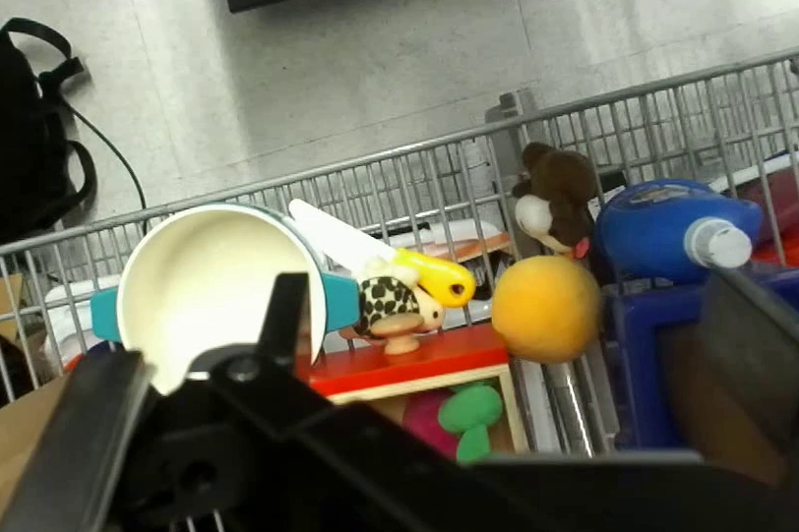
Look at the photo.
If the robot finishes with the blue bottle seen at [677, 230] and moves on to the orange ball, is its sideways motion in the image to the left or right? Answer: left
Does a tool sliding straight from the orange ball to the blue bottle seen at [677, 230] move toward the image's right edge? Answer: yes
